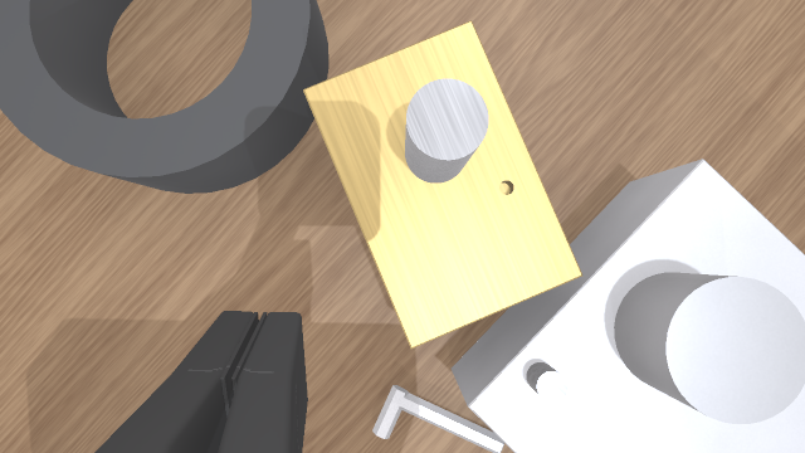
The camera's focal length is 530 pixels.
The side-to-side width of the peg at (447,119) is 1.9 cm.
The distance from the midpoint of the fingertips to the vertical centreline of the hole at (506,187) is 7.1 cm.
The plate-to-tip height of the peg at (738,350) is 3.3 cm.
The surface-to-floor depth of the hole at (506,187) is 0.6 cm.
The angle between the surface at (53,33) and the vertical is 0 degrees.
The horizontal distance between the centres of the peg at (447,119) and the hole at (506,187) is 2.4 cm.
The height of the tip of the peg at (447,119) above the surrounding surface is 4.0 cm.
